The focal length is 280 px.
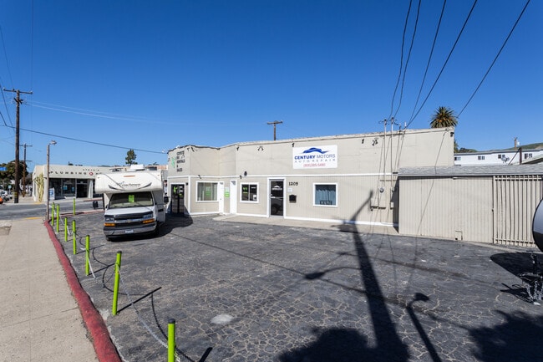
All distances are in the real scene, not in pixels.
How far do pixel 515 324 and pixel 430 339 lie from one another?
66.2 inches

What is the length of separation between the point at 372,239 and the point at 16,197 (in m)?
42.9

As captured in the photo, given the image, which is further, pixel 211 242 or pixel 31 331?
pixel 211 242

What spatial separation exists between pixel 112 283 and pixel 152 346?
3.29 meters

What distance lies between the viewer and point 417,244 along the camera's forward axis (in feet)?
34.5

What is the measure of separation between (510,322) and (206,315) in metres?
5.04

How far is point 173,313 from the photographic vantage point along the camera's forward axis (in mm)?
4988

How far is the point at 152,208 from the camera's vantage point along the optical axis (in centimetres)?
1196

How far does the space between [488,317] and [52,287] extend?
29.6 ft

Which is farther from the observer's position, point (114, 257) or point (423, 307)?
point (114, 257)

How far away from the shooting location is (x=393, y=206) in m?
14.2

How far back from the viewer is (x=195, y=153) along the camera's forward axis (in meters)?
19.5

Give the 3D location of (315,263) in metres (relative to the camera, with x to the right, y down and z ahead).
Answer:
(1.25, 2.35, 8.04)

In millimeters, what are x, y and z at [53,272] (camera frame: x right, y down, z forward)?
(-5942, 2509, 7723)

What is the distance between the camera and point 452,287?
618 centimetres

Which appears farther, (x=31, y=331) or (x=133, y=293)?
(x=133, y=293)

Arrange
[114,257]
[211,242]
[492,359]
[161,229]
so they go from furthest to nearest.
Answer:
[161,229], [211,242], [114,257], [492,359]

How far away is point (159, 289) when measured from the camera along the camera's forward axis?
6.18 m

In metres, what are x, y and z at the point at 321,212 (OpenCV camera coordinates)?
(2.85, 1.82, 16.22)

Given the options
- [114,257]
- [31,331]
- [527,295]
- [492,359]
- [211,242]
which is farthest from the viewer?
[211,242]

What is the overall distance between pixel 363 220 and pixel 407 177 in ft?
11.7

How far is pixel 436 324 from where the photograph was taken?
453 centimetres

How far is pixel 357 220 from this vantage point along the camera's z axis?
15086 mm
